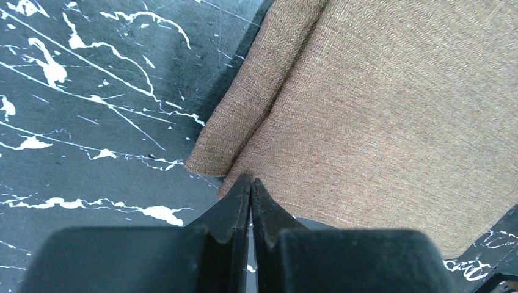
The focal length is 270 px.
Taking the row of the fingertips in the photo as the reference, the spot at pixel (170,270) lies below it.
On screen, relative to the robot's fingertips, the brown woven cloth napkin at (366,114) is higher.
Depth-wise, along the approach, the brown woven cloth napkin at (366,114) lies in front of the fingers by 33 millimeters.
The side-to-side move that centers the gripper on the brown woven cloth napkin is 69 millimeters right.
